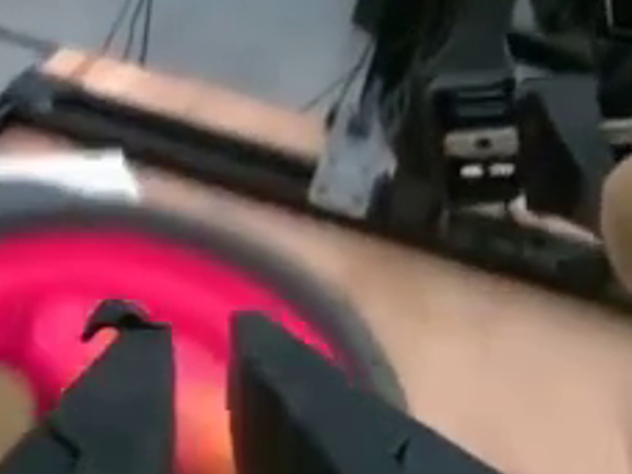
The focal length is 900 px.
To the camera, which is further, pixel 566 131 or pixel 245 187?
pixel 245 187

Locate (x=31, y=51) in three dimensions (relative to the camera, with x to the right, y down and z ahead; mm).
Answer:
(-879, -578, 2664)

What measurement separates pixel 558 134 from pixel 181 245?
153mm

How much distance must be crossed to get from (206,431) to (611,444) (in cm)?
41.7

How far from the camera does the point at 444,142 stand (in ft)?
1.346

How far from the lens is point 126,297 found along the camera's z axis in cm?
37.3

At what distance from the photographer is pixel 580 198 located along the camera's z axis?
36.5 centimetres

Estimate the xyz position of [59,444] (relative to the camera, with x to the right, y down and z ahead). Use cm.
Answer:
(-2.0, 1.7, 7.0)

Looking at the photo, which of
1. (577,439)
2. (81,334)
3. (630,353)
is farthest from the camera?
(630,353)

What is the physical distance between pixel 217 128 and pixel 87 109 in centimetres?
12.4

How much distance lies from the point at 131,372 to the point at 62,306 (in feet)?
0.892

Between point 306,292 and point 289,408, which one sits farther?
point 306,292

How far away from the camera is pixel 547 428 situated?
26.09 inches

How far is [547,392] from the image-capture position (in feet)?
2.270

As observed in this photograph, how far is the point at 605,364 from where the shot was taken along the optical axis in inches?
29.00

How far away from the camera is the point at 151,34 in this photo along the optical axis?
291.8 cm

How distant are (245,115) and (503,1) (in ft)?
0.939

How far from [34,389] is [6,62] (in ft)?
8.099

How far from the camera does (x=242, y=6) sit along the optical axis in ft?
10.726

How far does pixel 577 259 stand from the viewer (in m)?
0.788

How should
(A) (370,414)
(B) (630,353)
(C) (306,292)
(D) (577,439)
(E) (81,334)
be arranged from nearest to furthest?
(A) (370,414) → (E) (81,334) → (C) (306,292) → (D) (577,439) → (B) (630,353)

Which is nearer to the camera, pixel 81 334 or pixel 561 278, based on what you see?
pixel 81 334

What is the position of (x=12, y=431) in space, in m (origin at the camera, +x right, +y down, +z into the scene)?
(-0.106, 0.069, 0.304)
